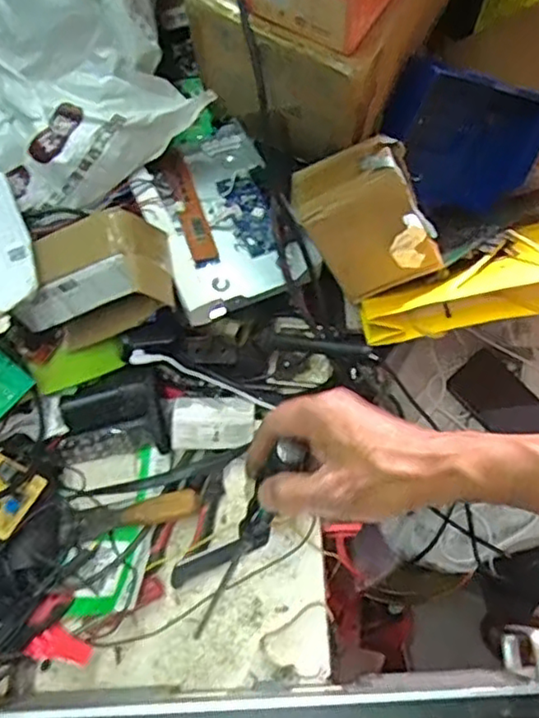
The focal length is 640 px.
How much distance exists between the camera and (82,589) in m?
0.638

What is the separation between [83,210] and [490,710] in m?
0.545

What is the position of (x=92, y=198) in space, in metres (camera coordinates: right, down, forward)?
(-0.172, -0.159, 0.632)

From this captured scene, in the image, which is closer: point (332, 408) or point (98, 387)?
point (332, 408)

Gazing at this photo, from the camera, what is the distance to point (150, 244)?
0.578m

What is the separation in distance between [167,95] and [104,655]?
0.535 metres

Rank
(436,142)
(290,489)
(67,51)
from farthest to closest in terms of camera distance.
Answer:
(436,142)
(67,51)
(290,489)

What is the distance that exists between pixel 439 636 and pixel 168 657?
0.744m

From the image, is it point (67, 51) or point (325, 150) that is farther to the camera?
point (325, 150)

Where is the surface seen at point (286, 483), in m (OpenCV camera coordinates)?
(0.012, 0.080, 0.430)

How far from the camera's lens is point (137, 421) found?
662 millimetres

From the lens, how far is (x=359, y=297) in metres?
0.667

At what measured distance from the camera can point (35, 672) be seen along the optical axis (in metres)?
0.628

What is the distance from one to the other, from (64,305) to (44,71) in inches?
9.03

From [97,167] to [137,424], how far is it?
0.255 metres

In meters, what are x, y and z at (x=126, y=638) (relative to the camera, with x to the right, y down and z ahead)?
(-0.128, 0.251, 0.630)

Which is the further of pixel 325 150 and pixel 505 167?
pixel 505 167

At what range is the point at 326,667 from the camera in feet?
1.985

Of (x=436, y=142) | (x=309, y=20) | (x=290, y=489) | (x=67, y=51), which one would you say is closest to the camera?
(x=290, y=489)

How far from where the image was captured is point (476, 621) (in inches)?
47.21

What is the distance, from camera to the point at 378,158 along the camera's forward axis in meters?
0.583

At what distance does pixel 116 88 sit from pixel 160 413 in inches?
12.60

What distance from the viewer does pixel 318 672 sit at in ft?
1.970
